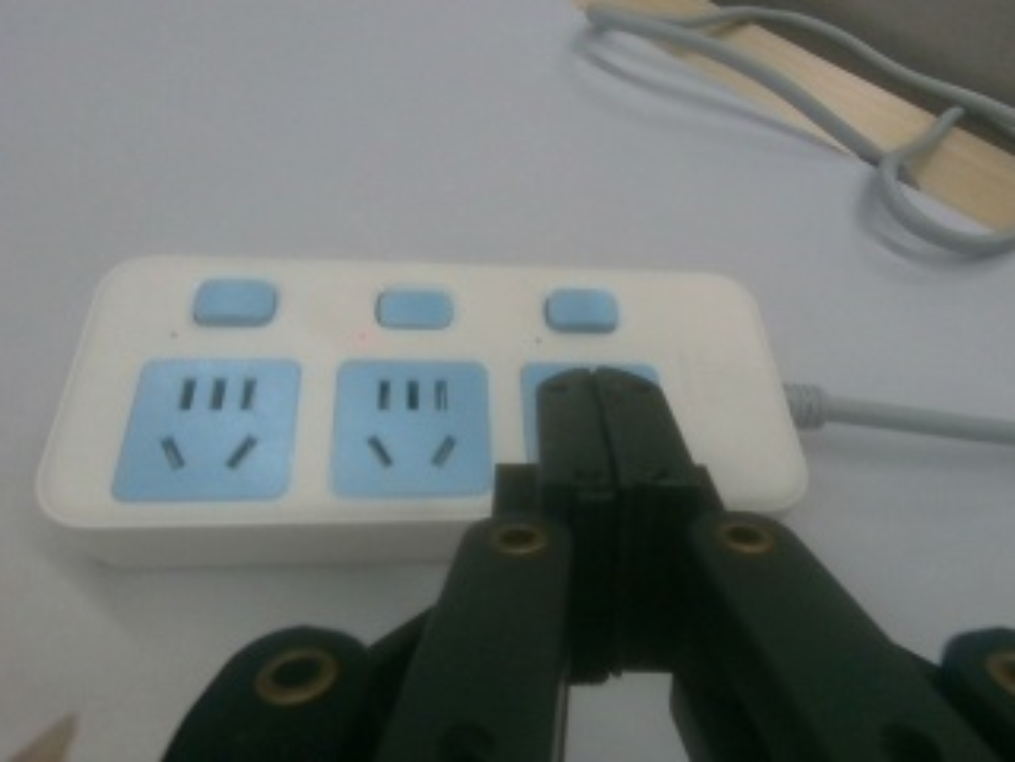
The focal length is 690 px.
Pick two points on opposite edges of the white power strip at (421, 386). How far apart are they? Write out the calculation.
Real span ≈ 7.4 cm
Endpoints: (421, 265), (421, 560)
Apparent span = 560 - 265 = 295 px
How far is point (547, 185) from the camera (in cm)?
24.8
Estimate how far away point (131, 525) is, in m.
0.134
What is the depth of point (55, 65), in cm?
24.1
